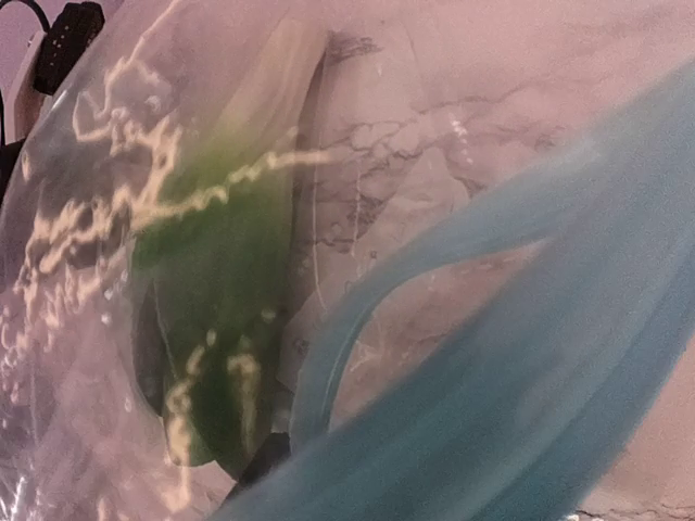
The point at (x=207, y=352) sits 18.9 centimetres from the camera.
The range from the camera to the point at (x=601, y=36) is 10.8 centimetres.
The estimated distance from the point at (x=455, y=286) to the point at (x=438, y=257) is 1.4 centimetres.
In the depth comparison of the point at (x=439, y=147) and the point at (x=255, y=330), the closer one is the point at (x=439, y=147).
In this image, the depth of the point at (x=570, y=114) is roughly 11.5 centimetres.
The point at (x=438, y=257) sits 15.1 centimetres from the camera.
In this image, the depth of the point at (x=455, y=286) is roughly 14.9 centimetres.
